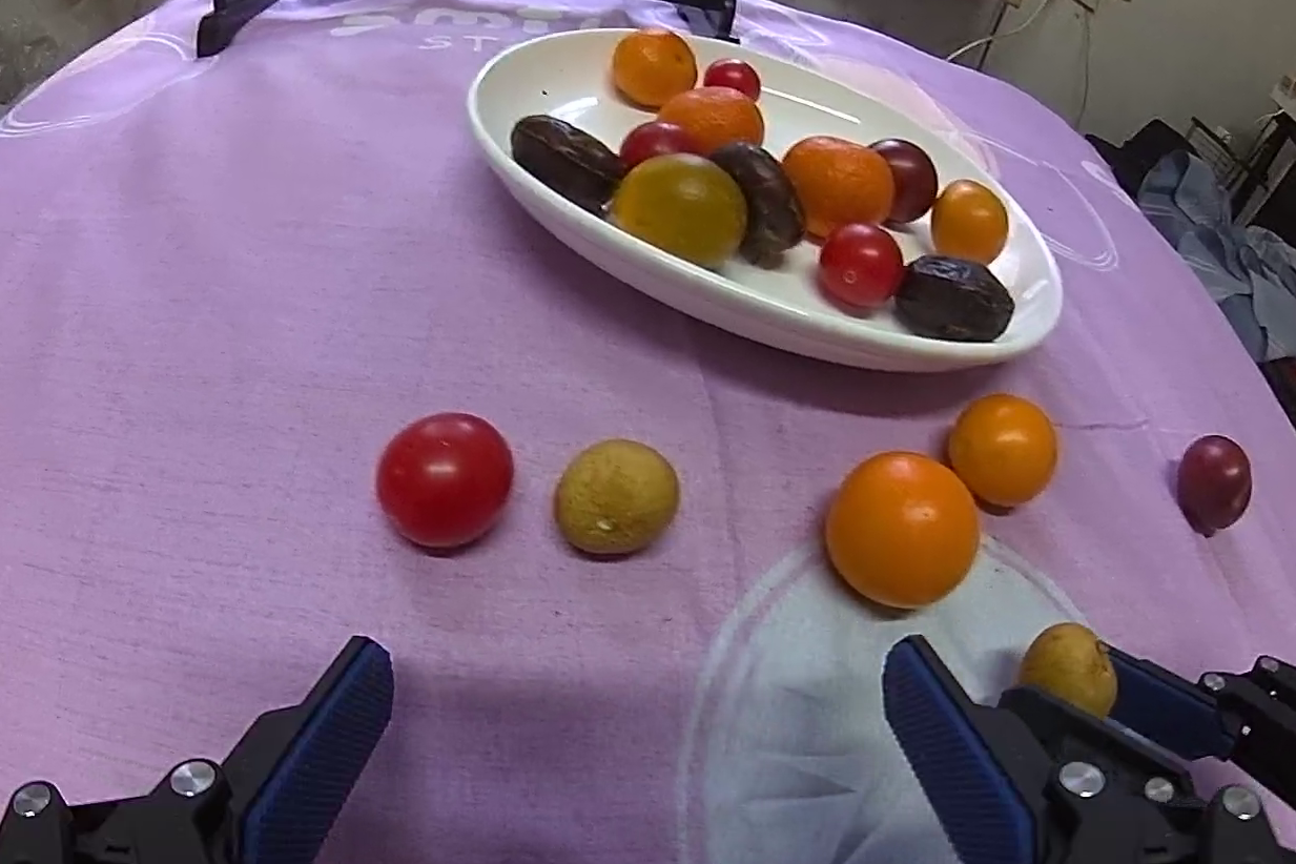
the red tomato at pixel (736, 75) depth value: 28.3 cm
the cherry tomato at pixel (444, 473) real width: 2.9 cm
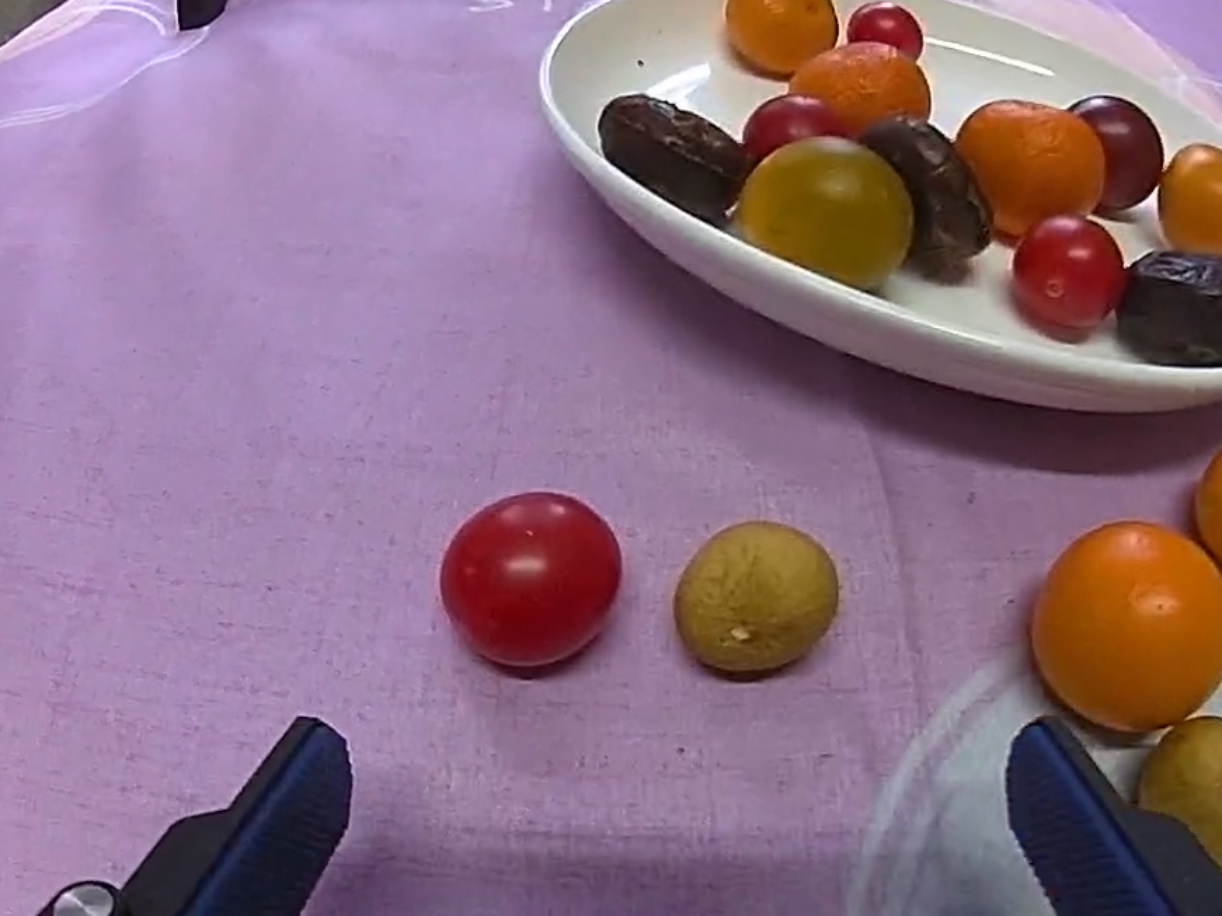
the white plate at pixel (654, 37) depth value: 28.0 cm
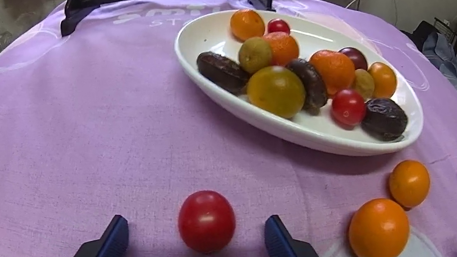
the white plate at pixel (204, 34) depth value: 24.0 cm
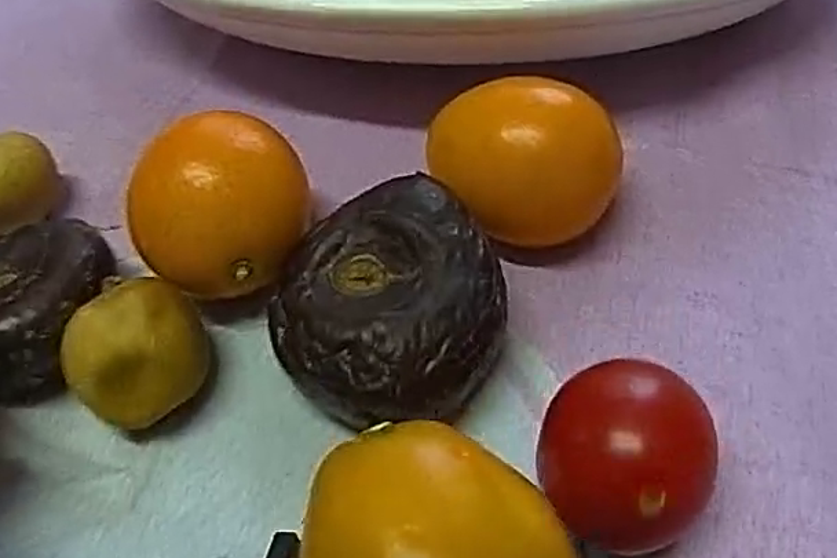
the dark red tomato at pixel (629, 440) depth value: 12.1 cm
